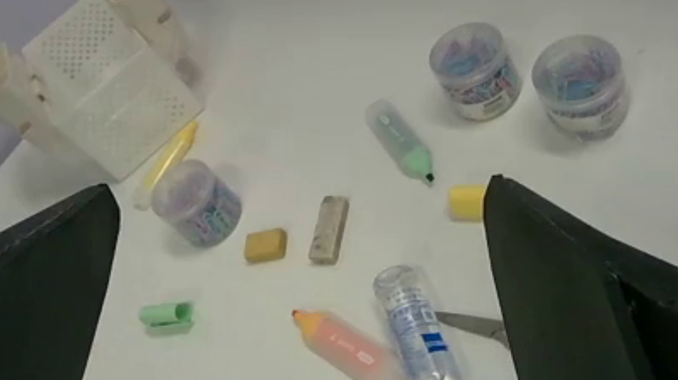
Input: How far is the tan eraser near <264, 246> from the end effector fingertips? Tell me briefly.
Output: 406 mm in a straight line.
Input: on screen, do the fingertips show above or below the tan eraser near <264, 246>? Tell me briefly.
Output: The fingertips appear above the tan eraser near <264, 246> in the camera image.
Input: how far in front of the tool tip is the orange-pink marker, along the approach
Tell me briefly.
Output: 77 mm more.
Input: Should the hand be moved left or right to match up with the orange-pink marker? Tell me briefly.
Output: Pretty sure it's right.
